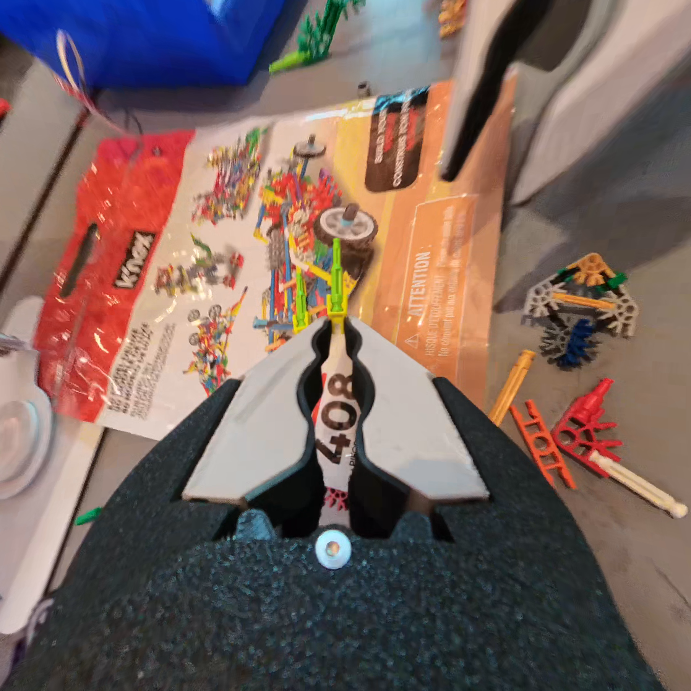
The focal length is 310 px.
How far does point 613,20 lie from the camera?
0.08 metres

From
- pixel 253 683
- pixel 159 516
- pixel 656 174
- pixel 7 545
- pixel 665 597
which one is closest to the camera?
pixel 253 683

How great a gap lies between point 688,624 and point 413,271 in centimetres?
17.4

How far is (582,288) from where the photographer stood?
15.1 centimetres

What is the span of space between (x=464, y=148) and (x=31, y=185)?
456mm

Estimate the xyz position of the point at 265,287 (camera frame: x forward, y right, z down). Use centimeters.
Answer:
(20.5, -5.4, -3.8)

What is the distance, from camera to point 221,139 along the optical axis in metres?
0.25

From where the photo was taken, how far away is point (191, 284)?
0.22 metres

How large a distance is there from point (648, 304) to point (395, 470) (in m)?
0.15

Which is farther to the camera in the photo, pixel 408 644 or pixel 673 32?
pixel 673 32

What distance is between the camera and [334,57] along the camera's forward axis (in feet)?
0.79

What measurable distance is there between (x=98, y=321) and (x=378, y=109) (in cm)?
25.1

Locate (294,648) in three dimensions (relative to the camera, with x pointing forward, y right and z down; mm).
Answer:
(40, -7, 40)

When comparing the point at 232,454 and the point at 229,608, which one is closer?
the point at 229,608

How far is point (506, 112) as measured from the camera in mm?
170

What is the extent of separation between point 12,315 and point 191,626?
15.01 inches

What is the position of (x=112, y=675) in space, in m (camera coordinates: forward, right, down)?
(0.037, -0.030, 0.042)

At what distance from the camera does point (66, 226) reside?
0.969 feet

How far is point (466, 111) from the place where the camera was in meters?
0.10

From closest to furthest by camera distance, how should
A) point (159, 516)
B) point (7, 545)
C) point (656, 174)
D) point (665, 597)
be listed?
point (159, 516) → point (665, 597) → point (656, 174) → point (7, 545)

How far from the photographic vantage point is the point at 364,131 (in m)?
0.20

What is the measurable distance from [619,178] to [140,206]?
0.33 m

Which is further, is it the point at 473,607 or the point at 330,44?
the point at 330,44
